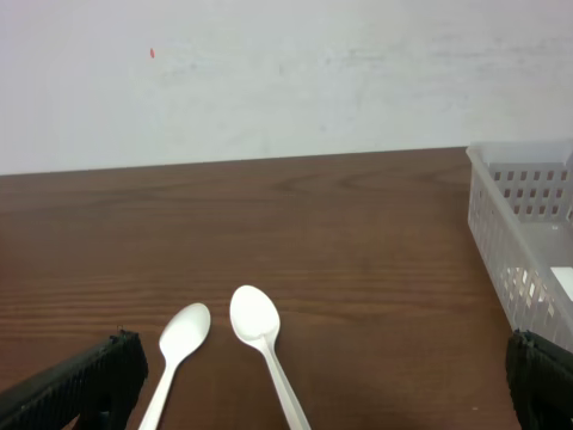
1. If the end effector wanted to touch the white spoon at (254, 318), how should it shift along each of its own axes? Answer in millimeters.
54 millimeters to the left, 145 millimeters down, 180 millimeters forward.
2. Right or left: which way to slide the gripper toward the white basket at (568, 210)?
Right.
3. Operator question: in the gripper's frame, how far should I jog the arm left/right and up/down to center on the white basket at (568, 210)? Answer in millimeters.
269 millimeters to the right, 107 millimeters down.
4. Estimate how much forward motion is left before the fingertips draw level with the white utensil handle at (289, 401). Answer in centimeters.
10.9 centimeters.
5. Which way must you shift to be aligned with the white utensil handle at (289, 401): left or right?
Left.
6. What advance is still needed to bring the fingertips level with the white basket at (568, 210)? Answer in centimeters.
30.8 centimeters.
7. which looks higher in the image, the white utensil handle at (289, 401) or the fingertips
The fingertips.
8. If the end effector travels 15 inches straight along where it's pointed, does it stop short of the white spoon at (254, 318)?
No.
